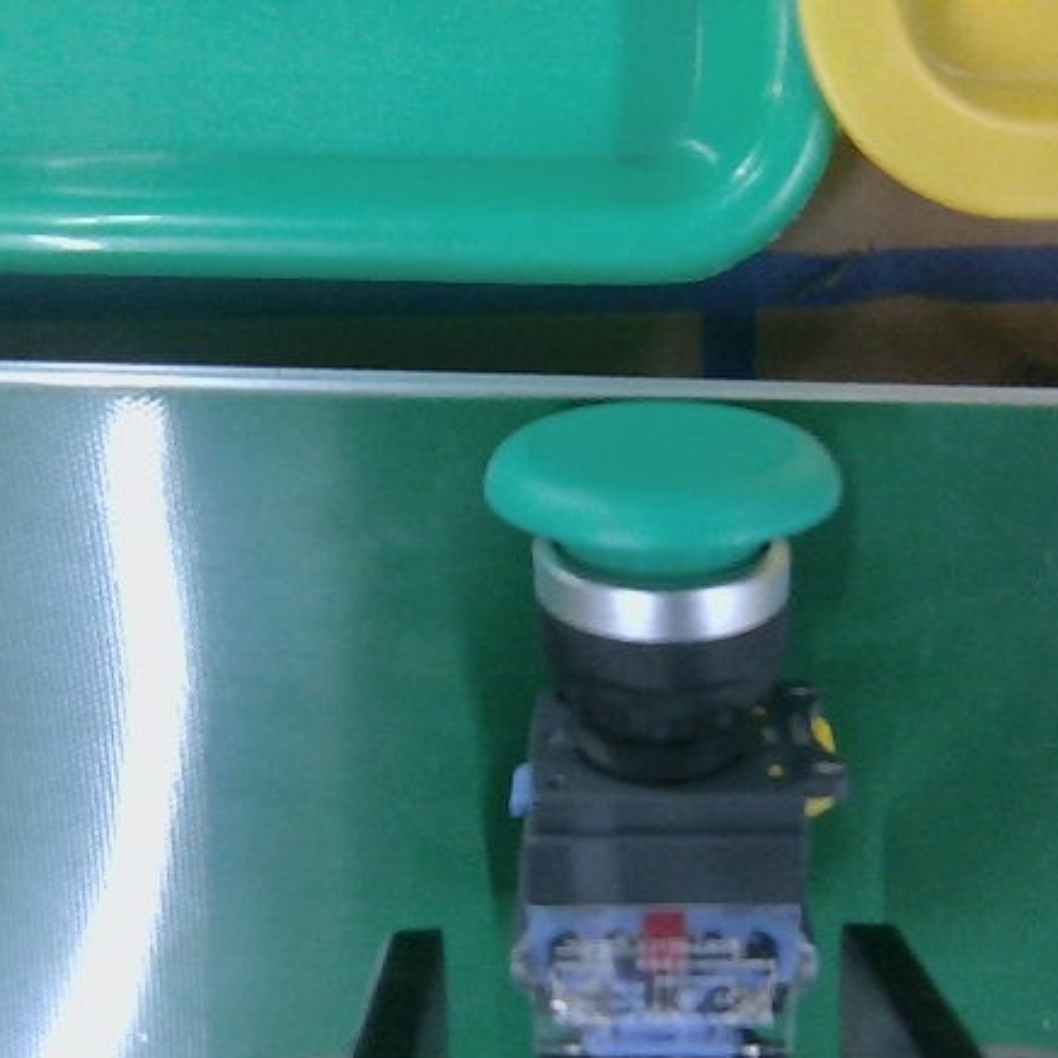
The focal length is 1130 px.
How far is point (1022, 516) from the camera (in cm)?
14.5
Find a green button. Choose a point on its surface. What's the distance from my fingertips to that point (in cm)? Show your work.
Where the fingertips would meet: at (639, 986), depth ≈ 16.0 cm
Green button: at (662, 495), depth ≈ 12.5 cm
Ahead = object depth - fingertip depth = 12.5 - 16.0 = -3.5 cm
Right of the fingertips ≈ 0.0 cm
Down from the fingertips ≈ -6.7 cm
Distance = √(ahead² + right² + down²) = √((-3.5)² + 0.0² + (-6.7)²) = 7.6 cm
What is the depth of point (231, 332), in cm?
21.0
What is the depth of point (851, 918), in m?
0.16
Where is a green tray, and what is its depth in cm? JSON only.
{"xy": [313, 139], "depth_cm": 20.1}
